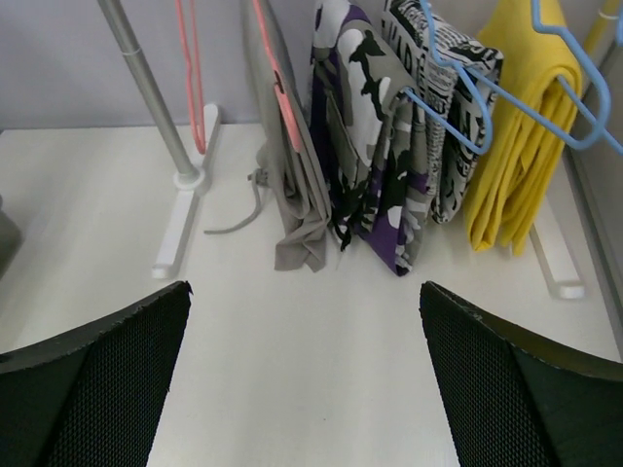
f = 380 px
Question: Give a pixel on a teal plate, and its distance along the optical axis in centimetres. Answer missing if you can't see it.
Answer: missing

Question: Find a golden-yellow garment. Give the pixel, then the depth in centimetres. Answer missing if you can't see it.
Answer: (521, 146), 34.7 cm

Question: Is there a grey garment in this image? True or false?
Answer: true

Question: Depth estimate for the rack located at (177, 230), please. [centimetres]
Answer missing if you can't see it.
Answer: 58.8 cm

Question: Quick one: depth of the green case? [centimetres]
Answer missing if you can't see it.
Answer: missing

